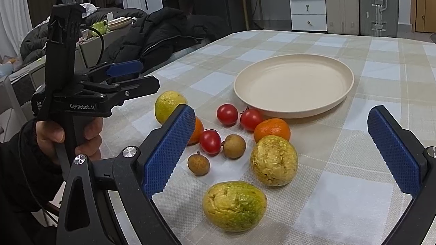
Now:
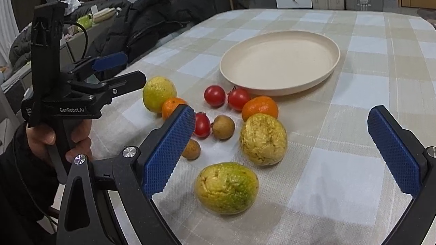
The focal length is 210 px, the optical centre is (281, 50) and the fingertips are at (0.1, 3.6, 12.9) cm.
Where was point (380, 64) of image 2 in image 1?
[393, 89]
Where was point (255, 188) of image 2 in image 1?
[263, 207]
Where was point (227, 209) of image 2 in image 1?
[233, 226]
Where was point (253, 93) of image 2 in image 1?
[266, 115]
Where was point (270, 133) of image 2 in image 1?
[281, 155]
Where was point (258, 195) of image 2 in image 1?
[265, 215]
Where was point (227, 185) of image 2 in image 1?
[235, 203]
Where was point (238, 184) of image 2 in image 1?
[246, 203]
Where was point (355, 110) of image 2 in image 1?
[366, 135]
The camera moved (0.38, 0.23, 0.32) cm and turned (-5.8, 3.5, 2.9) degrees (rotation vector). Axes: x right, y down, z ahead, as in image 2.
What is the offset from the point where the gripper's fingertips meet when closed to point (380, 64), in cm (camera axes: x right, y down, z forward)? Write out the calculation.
Same point in image 1: (393, 89)
Lens distortion: too large to triangulate
Depth: about 32.4 cm
Right of the camera: about 16.6 cm
Down from the camera: about 2.3 cm
From the fingertips = (right, down, depth) - fingertips = (16.6, 2.3, 32.4) - (0.1, 3.6, 12.9) = (16.5, -1.3, 19.5) cm
Between the fingers? no
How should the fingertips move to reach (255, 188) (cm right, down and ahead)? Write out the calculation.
Same point in image 1: (263, 207)
Lens distortion: too large to triangulate
Depth: about 13.6 cm
Right of the camera: about -2.0 cm
Down from the camera: about 10.7 cm
From the fingertips = (right, down, depth) - fingertips = (-2.0, 10.7, 13.6) - (0.1, 3.6, 12.9) = (-2.1, 7.1, 0.7) cm
Between the fingers? no
